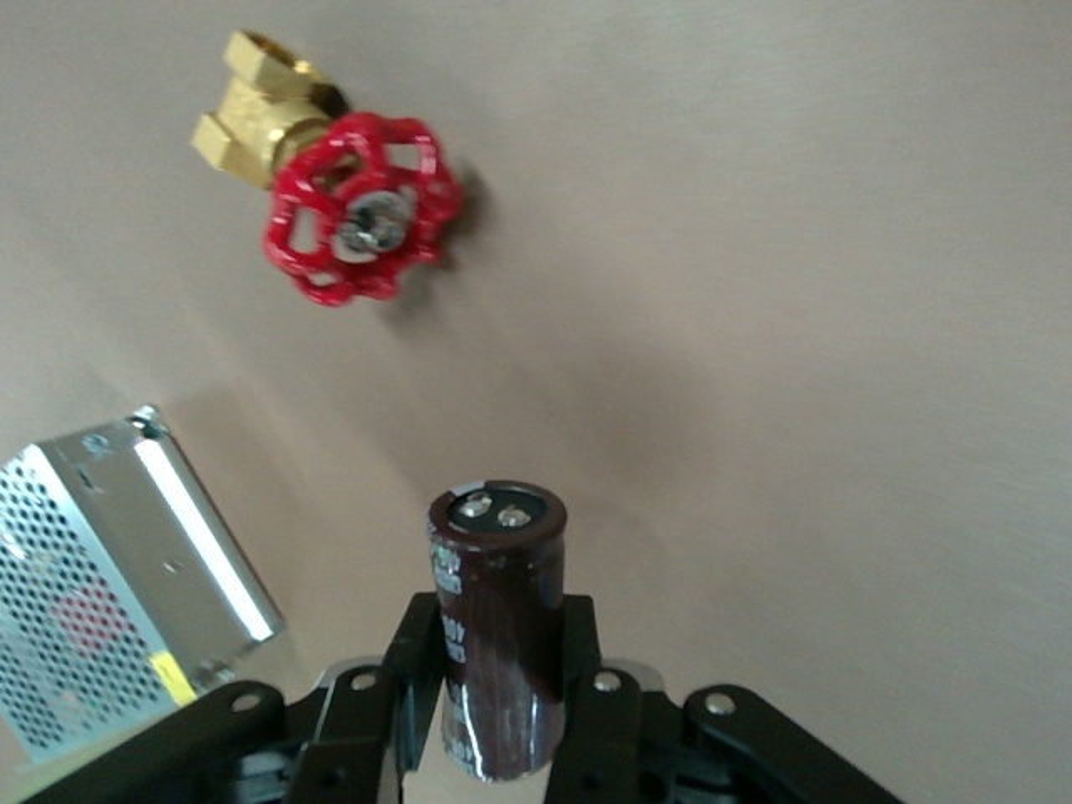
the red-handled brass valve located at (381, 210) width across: 4.7 centimetres
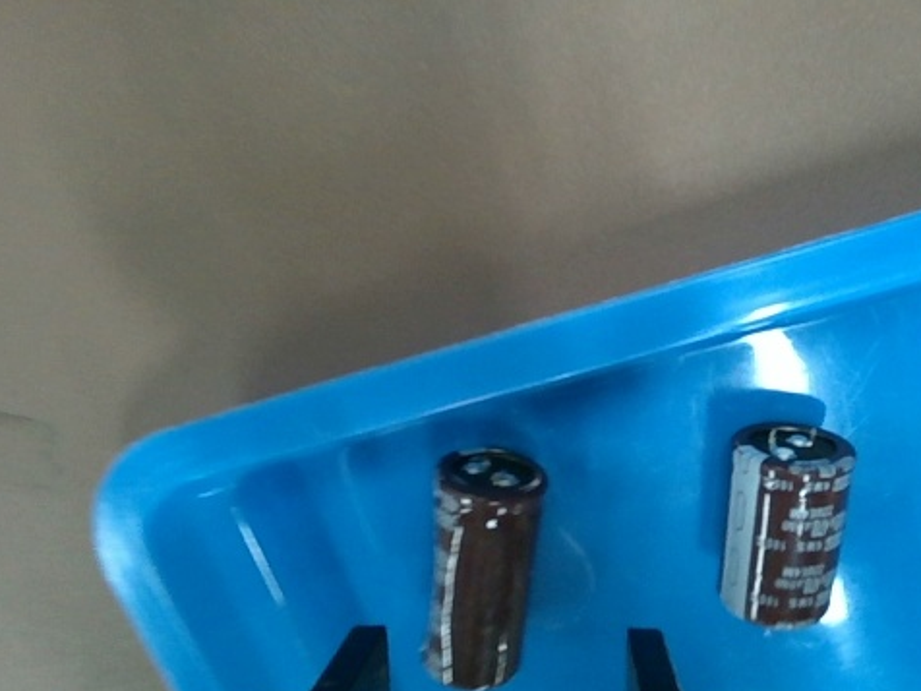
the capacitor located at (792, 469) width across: 2.7 centimetres
